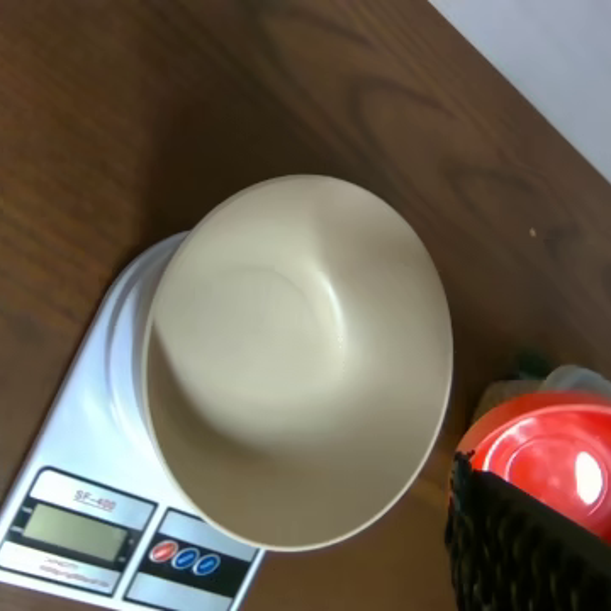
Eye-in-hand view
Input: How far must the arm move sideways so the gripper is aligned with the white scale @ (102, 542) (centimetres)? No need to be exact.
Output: 6 cm left.
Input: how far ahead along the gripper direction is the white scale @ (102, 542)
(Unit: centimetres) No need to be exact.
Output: 13 cm.
